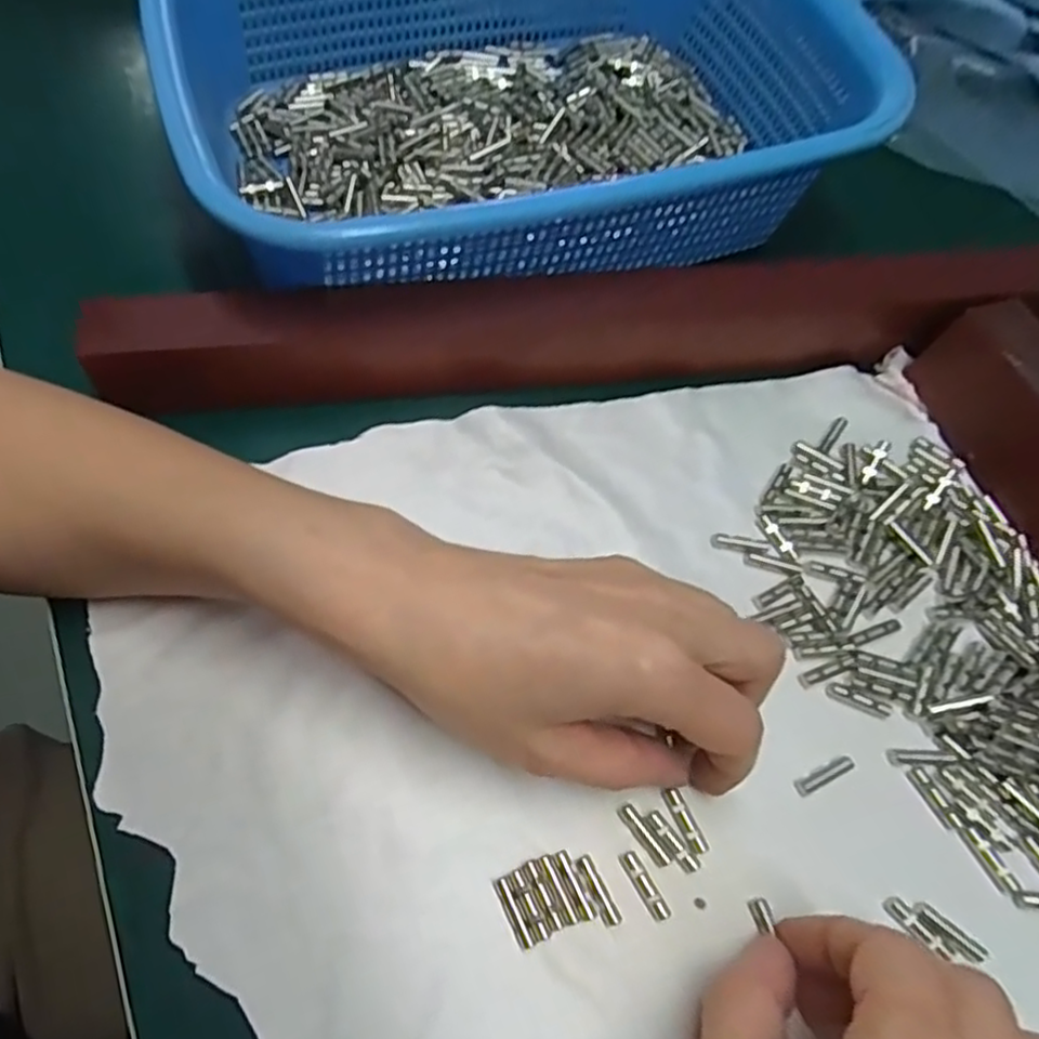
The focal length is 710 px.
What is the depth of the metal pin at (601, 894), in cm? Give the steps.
Opposite edges: (580, 857), (615, 925)
True span: about 2.3 cm
Apparent span = sqrt((615 - 580)^2 + (925 - 857)^2) = 76 px
Depth = focal length * true span / apparent span = 710 * 2.3 / 76 = 21.5 cm
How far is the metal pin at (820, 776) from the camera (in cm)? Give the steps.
Opposite edges: (796, 791), (852, 759)
True span: about 2.1 cm
Apparent span = sqrt((852 - 796)^2 + (791 - 759)^2) = 64 px
Depth = focal length * true span / apparent span = 710 * 2.1 / 64 = 23.3 cm
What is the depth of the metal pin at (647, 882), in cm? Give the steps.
Opposite edges: (625, 852), (665, 920)
True span: about 2.4 cm
Apparent span = sqrt((665 - 625)^2 + (920 - 852)^2) = 79 px
Depth = focal length * true span / apparent span = 710 * 2.4 / 79 = 21.6 cm
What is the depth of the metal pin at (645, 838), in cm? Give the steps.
Opposite edges: (624, 804), (667, 865)
True span: about 2.3 cm
Apparent span = sqrt((667 - 624)^2 + (865 - 804)^2) = 75 px
Depth = focal length * true span / apparent span = 710 * 2.3 / 75 = 21.8 cm
